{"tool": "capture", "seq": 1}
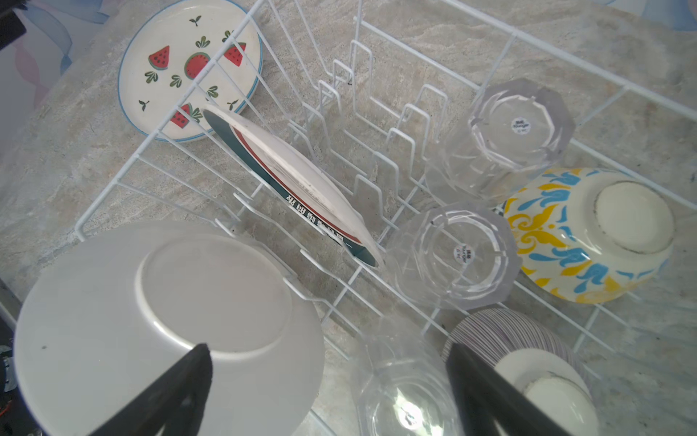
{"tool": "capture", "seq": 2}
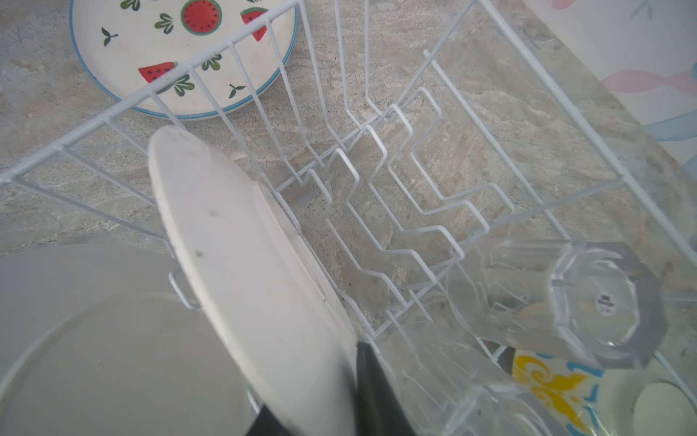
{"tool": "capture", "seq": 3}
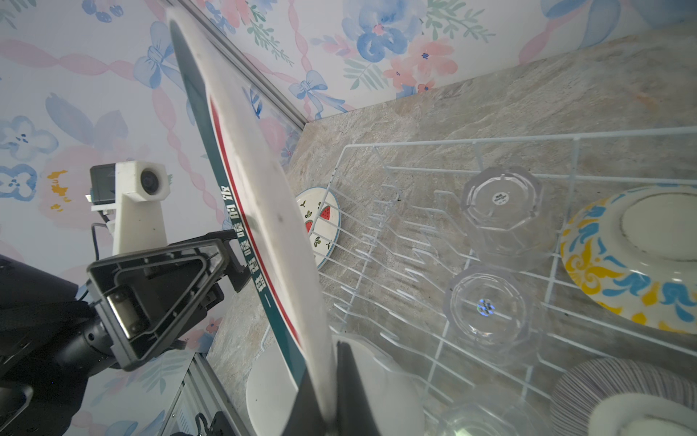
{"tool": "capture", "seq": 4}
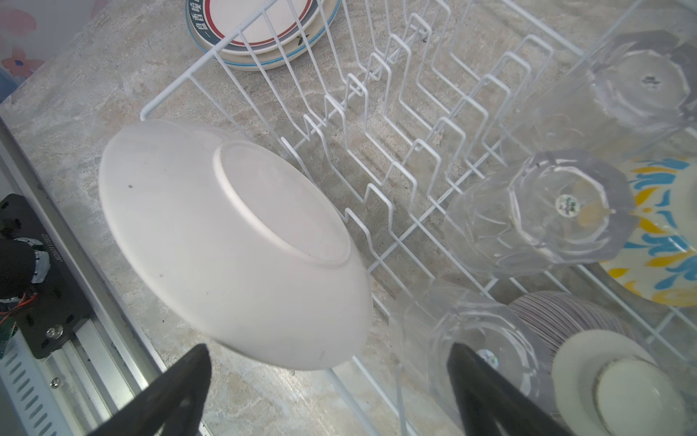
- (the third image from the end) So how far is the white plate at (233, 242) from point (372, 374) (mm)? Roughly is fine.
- 56 mm
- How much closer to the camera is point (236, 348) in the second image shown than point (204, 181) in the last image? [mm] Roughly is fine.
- 72 mm
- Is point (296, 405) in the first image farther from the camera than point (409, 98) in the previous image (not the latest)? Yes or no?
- No
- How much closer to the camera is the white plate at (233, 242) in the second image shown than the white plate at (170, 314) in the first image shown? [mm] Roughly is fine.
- 74 mm
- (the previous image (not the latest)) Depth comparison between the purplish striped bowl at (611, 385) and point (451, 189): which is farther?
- Point (451, 189)
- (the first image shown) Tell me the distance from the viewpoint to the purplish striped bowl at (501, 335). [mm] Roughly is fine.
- 193 mm
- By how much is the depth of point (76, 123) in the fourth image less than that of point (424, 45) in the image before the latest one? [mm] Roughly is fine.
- 107 mm
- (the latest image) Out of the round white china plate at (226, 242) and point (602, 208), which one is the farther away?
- Point (602, 208)
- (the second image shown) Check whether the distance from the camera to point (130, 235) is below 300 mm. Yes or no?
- Yes
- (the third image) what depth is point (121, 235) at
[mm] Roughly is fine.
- 192 mm
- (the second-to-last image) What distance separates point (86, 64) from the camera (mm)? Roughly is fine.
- 482 mm
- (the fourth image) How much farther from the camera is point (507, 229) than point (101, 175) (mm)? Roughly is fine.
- 49 mm
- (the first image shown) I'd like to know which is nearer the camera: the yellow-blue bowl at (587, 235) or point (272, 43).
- The yellow-blue bowl at (587, 235)
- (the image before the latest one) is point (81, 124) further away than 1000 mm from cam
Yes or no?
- No
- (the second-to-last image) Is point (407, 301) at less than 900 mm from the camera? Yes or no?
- Yes
